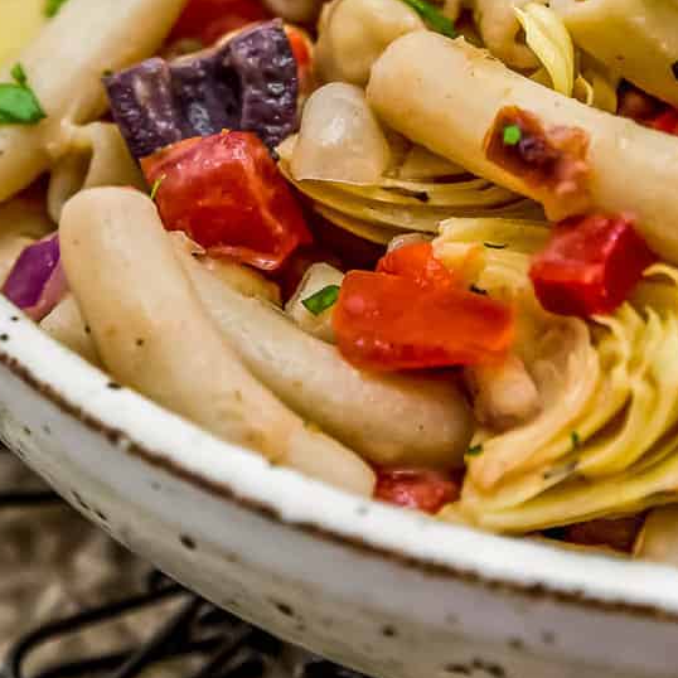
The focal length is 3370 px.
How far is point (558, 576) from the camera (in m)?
0.32
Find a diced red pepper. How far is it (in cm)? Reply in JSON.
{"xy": [419, 323], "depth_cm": 34.7}
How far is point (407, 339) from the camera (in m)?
0.35
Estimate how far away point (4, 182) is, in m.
0.37
